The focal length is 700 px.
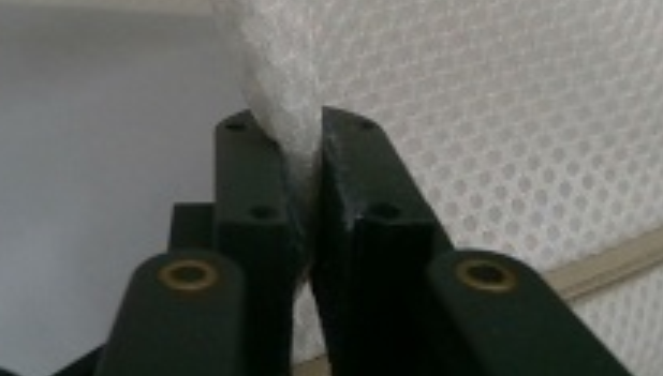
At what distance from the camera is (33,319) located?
0.130 metres

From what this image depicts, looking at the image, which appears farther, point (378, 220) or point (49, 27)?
point (49, 27)

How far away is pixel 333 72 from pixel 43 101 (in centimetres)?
6.3

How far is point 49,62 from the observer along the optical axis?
0.486 ft

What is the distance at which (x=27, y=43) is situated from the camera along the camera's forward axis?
0.481ft

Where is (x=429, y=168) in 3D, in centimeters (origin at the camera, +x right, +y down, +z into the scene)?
(2.1, -0.4, 16.0)

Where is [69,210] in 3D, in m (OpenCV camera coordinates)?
(-0.055, 0.005, 0.141)

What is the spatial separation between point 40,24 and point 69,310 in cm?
6.5

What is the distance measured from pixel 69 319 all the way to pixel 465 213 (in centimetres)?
8.8

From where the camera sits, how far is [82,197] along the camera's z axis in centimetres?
14.3

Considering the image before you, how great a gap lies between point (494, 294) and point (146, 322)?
0.116 ft

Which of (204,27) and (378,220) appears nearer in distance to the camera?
(378,220)

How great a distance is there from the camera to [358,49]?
15.4cm

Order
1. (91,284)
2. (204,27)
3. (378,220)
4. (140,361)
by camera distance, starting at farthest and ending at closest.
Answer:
(204,27), (91,284), (378,220), (140,361)

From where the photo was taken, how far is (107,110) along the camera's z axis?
0.152 meters

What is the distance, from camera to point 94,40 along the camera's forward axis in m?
0.155

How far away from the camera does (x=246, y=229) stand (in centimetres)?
8.0

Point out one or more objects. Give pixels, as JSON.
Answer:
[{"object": "mesh bag", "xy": [506, 14]}]
